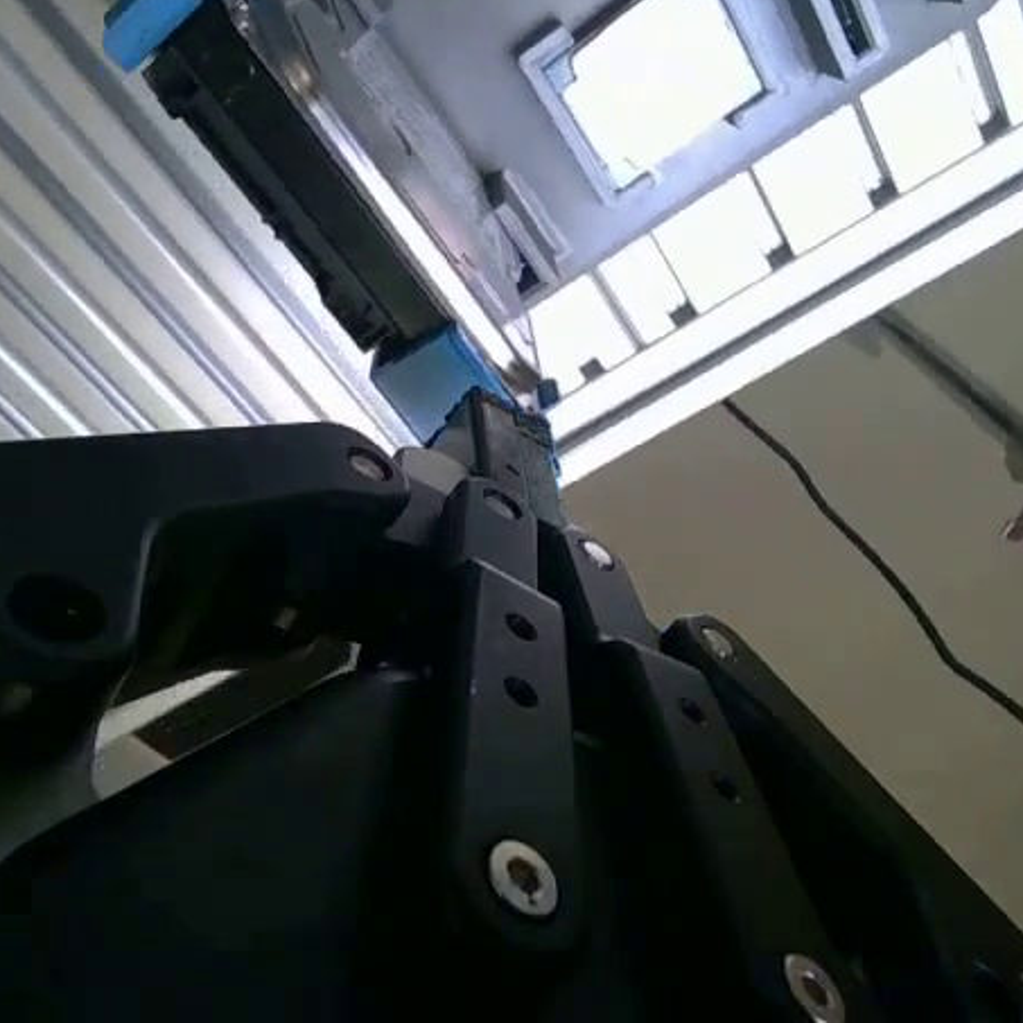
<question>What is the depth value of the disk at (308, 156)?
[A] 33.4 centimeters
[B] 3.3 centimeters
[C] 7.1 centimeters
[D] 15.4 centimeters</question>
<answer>[D]</answer>
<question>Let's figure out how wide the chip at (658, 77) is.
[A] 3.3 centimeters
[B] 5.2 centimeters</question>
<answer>[B]</answer>
